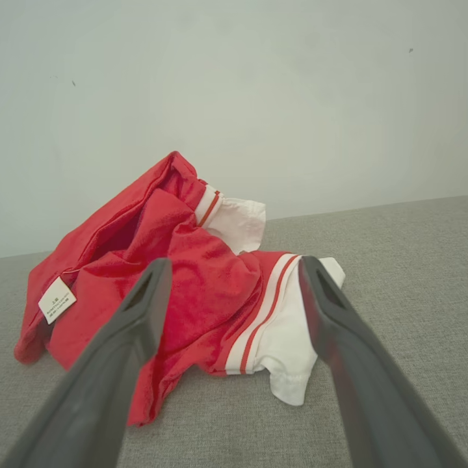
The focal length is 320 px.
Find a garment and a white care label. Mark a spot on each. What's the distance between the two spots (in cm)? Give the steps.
Garment: at (235, 319), depth ≈ 25.2 cm
White care label: at (56, 301), depth ≈ 25.0 cm
Offset in the image plane ≈ 14.4 cm
Depth offset = 25.2 - 25.0 = 0.2 cm
Distance = √(offset in the image plane² + depth offset²) = √(14.4² + 0.2²) = 14.4 cm
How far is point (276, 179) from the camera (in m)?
0.621
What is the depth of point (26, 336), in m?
0.257
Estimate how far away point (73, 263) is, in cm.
26.6
